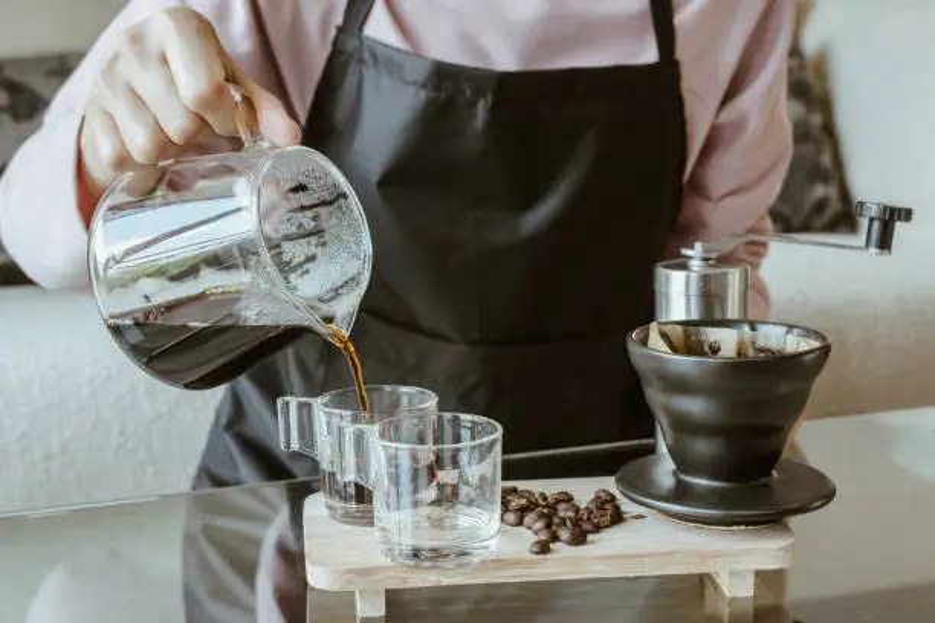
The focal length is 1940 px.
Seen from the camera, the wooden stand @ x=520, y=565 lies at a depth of 107.5 cm.
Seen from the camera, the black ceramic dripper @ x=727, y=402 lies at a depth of 107.8 cm.
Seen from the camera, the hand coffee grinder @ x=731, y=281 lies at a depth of 127.6 cm.
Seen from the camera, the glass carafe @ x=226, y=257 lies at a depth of 112.0 cm.
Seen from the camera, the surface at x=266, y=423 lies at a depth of 148.0 cm.
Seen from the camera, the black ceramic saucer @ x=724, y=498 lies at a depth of 109.9 cm.
